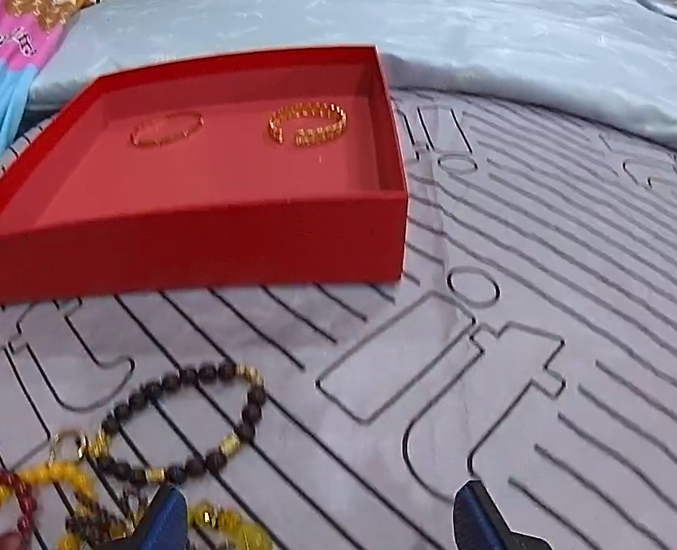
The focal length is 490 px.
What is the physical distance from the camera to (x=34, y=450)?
17.4 centimetres

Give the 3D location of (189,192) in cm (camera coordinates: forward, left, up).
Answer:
(30.5, 9.4, 5.5)

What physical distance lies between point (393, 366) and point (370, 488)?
2.17 inches

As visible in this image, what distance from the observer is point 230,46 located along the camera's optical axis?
1.432 feet

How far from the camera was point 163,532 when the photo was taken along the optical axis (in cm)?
8.9

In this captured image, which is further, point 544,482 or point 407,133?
point 407,133

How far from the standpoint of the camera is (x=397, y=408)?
187 millimetres

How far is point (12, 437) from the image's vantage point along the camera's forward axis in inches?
7.06

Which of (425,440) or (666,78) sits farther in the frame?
(666,78)

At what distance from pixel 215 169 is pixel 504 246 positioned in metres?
0.19

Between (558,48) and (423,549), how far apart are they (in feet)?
1.66

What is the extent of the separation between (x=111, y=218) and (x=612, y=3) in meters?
0.97

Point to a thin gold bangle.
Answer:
(168,129)

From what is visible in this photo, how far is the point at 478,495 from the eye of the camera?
3.93 inches

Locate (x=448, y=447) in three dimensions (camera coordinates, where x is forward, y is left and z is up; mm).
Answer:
(174, -42, -63)

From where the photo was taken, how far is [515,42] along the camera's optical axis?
0.45 metres

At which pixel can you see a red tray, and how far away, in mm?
(190, 248), 217 mm

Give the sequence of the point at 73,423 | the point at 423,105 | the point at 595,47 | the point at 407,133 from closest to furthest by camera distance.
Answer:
the point at 73,423 → the point at 407,133 → the point at 423,105 → the point at 595,47

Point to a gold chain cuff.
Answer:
[308,126]

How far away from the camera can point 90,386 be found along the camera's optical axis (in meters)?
0.20
